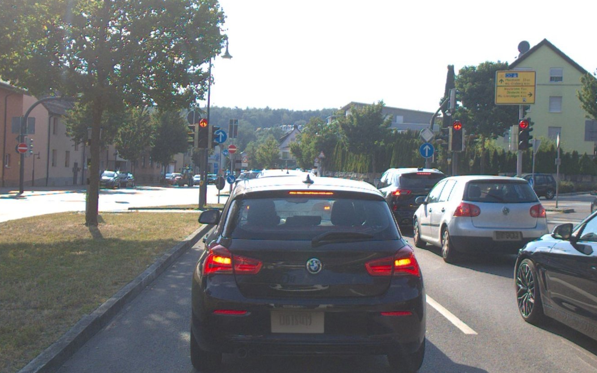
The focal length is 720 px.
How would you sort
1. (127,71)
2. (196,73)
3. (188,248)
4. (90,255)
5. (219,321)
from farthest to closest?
1. (196,73)
2. (127,71)
3. (188,248)
4. (90,255)
5. (219,321)

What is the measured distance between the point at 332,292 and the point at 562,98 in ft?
228

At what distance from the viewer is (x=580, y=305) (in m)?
7.79

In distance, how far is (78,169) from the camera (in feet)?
225

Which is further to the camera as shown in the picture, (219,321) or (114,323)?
(114,323)

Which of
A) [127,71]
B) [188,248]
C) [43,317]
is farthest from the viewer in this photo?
[127,71]

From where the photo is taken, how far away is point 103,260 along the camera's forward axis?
10922 millimetres

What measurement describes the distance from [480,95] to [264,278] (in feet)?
166

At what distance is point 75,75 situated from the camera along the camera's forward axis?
16876 millimetres

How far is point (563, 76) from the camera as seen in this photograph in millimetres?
69409

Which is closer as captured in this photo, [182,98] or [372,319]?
[372,319]

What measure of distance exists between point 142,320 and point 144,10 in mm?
9323

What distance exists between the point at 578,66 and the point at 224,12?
59325 millimetres

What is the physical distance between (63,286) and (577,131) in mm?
67473

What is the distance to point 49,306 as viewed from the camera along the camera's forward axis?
7.23m

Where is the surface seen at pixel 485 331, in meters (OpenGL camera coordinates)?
(1.81, -1.34, -7.10)

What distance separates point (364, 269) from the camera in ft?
16.1

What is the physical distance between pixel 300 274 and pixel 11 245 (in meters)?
9.63

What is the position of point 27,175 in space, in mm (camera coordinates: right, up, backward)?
(-22803, 896, -60282)

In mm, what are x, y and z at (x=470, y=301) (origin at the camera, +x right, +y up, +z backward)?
(2074, -1319, -8831)

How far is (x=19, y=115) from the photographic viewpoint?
179 feet

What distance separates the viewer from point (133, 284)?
8.79 m

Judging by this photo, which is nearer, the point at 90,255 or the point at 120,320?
the point at 120,320
